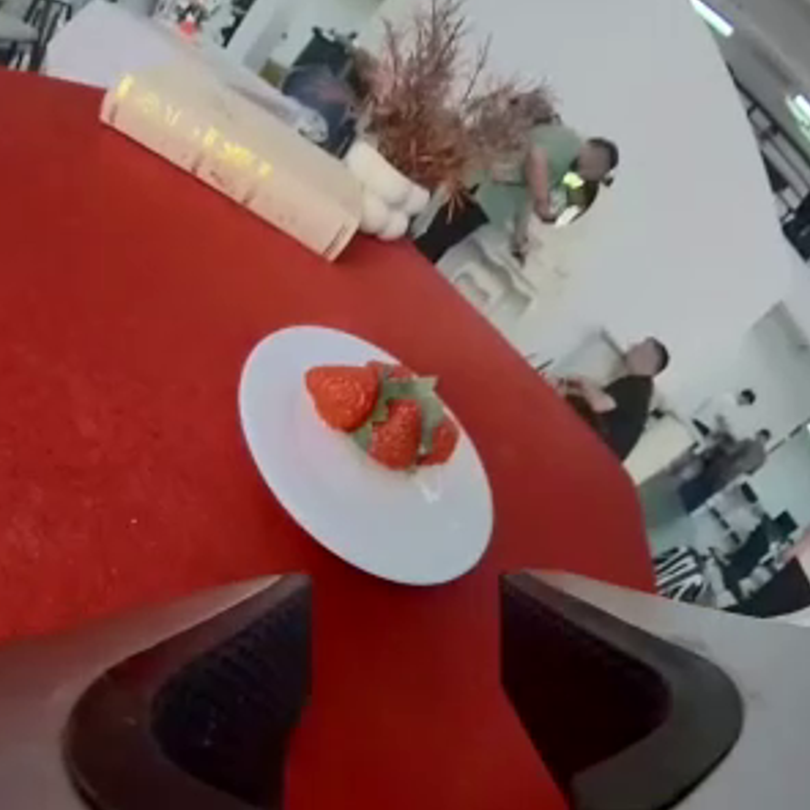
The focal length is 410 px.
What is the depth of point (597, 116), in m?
2.400
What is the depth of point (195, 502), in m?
0.130
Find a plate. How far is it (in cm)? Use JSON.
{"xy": [381, 504], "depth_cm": 18.3}
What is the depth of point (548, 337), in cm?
288.4
